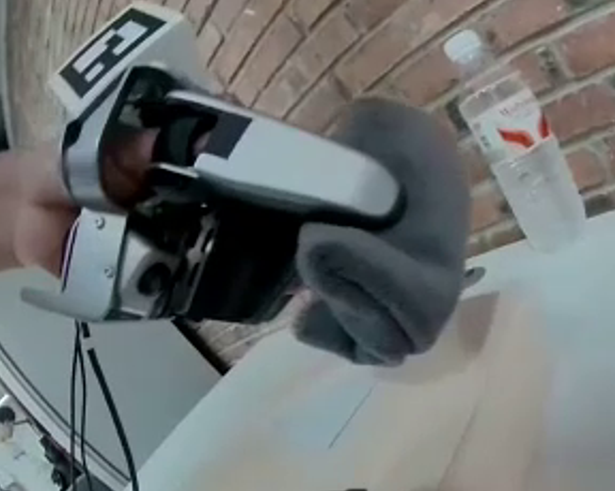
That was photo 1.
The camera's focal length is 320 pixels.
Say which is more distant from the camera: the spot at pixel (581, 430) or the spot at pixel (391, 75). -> the spot at pixel (391, 75)
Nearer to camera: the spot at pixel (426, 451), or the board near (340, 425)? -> the spot at pixel (426, 451)
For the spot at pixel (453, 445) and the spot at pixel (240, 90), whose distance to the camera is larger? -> the spot at pixel (240, 90)
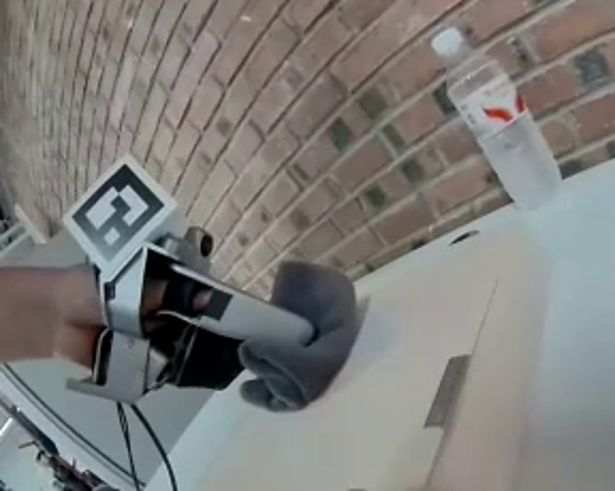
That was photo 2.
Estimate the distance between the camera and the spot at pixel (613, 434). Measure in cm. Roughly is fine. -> around 8 centimetres
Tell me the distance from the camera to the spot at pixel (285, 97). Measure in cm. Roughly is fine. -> around 57 centimetres
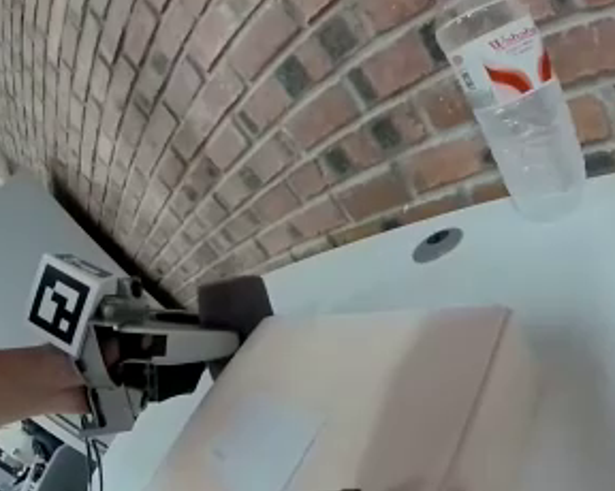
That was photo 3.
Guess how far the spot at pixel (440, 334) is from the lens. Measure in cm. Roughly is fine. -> around 12 centimetres
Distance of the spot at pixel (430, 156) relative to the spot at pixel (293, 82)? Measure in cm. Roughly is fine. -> around 19 centimetres
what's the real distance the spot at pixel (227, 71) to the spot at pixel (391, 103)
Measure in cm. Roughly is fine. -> around 24 centimetres
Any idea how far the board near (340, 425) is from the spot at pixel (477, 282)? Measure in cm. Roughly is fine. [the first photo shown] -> around 26 centimetres
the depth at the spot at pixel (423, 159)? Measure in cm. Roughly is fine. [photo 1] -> around 14 centimetres
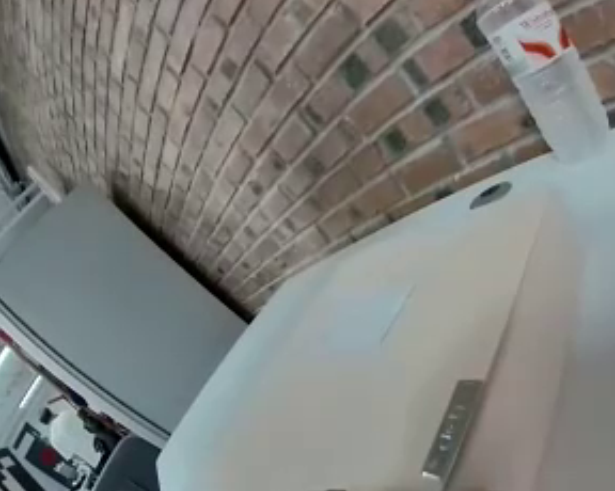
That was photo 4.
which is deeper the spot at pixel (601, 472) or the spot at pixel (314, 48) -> the spot at pixel (314, 48)
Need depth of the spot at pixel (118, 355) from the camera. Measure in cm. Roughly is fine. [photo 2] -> around 21 centimetres
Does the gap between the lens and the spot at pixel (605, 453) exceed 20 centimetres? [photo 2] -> no
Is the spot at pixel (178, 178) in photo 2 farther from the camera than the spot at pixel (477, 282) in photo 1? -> yes
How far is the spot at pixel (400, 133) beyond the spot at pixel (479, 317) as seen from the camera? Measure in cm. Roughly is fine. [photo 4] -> around 38 centimetres
